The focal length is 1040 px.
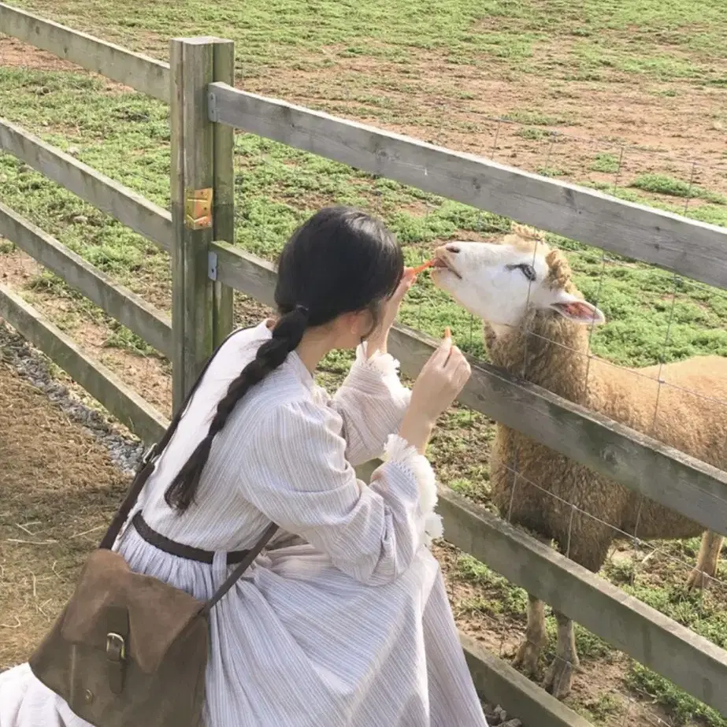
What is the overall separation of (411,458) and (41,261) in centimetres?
331

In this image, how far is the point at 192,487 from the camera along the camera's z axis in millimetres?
2264

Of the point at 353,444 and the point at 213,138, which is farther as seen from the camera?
the point at 213,138

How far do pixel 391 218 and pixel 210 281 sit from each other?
353cm

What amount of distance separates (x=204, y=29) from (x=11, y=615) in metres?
11.8

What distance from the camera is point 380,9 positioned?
16500 millimetres

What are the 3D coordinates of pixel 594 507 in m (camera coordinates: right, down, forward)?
(0.76, 0.47, 3.43)

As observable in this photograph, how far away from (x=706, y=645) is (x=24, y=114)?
28.5ft

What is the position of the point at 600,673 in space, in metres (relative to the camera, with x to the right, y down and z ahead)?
(0.82, 1.08, 3.63)

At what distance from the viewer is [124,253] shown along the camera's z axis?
6.77 metres

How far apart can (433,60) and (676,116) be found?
369cm

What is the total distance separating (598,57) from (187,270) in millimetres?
11672

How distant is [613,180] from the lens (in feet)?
27.8

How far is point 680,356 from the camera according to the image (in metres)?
5.69

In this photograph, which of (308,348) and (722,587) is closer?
(308,348)

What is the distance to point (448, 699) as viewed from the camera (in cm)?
265

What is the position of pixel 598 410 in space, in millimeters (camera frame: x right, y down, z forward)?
(784, 158, 3490)

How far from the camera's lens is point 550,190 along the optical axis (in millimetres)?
2594

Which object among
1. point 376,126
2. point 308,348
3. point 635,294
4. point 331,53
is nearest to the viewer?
point 308,348

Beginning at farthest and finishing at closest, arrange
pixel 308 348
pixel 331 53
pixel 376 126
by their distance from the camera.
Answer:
1. pixel 331 53
2. pixel 376 126
3. pixel 308 348

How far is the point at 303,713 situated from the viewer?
2.24 m

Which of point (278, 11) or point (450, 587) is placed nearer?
point (450, 587)

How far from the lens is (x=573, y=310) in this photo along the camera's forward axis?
320 cm
